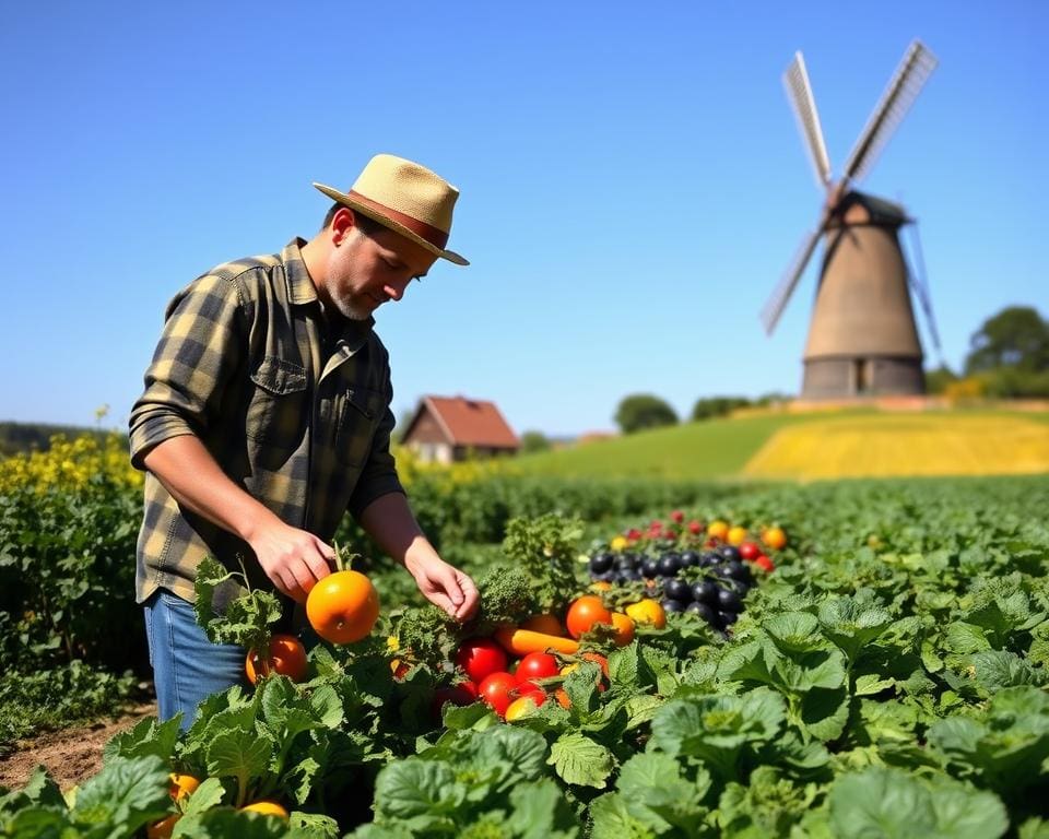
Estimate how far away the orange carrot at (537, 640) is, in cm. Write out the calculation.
Opposite edges: (497, 640), (579, 647)
Real span ≈ 30.3 cm
Apparent span = √((579 - 497)² + (647 - 640)²) = 82 px
Focal length ≈ 870 px
Distance = focal length · real span / apparent span = 870 · 30.3 / 82 = 321.5 cm
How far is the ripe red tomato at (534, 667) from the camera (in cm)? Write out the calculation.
Opposite edges: (515, 669), (559, 669)
Real span ≈ 14.9 cm
Apparent span = 559 - 515 = 44 px
Distance = focal length · real span / apparent span = 870 · 14.9 / 44 = 294.6 cm
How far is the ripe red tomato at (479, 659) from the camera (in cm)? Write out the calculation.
Opposite edges: (462, 671), (503, 650)
Real span ≈ 16.5 cm
Apparent span = √((503 - 462)² + (671 - 650)²) = 46 px
Distance = focal length · real span / apparent span = 870 · 16.5 / 46 = 312.1 cm
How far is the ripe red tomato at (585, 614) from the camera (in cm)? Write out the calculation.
Opposite edges: (566, 627), (606, 606)
Real span ≈ 17.8 cm
Apparent span = √((606 - 566)² + (627 - 606)²) = 45 px
Distance = focal length · real span / apparent span = 870 · 17.8 / 45 = 344.1 cm
